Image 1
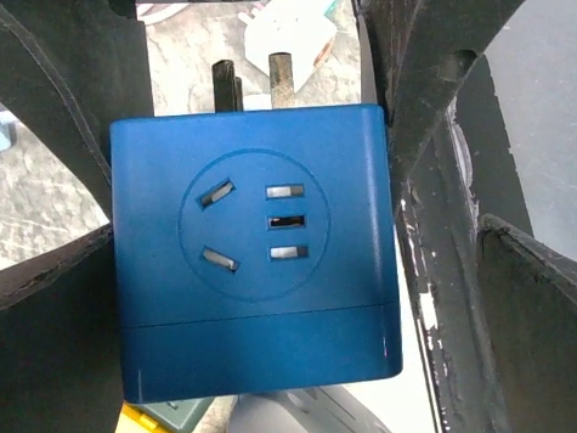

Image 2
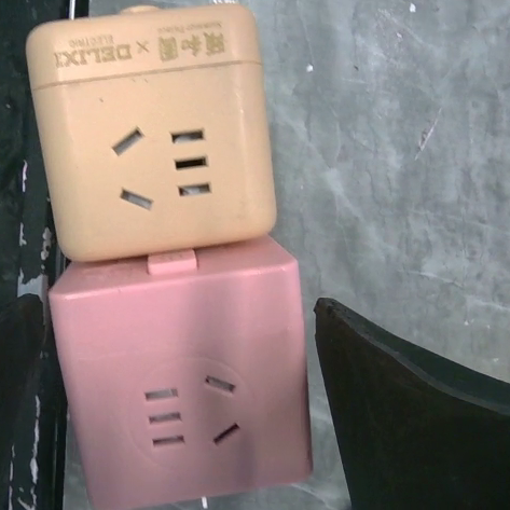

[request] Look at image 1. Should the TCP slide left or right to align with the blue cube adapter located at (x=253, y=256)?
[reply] Should be left.
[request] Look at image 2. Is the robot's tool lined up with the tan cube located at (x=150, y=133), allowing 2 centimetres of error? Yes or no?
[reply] no
